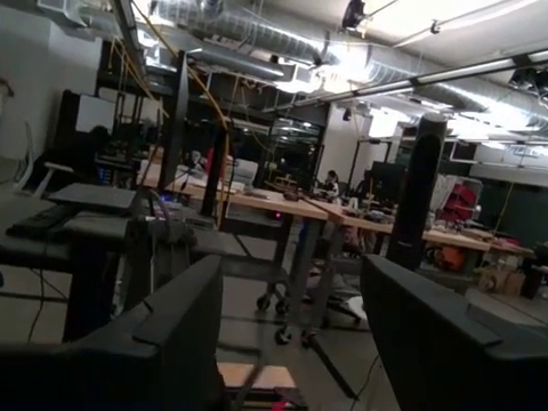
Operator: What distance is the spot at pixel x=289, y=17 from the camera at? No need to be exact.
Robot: Relative to the camera, the spot at pixel x=289, y=17 sits at a depth of 4.7 m.
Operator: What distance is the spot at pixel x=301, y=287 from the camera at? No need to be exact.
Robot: Relative to the camera, the spot at pixel x=301, y=287 sits at a depth of 2.8 m.
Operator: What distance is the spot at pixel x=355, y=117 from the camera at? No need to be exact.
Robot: Relative to the camera, the spot at pixel x=355, y=117 sits at a depth of 5.7 m.
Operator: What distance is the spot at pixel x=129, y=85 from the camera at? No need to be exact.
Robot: Relative to the camera, the spot at pixel x=129, y=85 sits at a depth of 5.4 m.
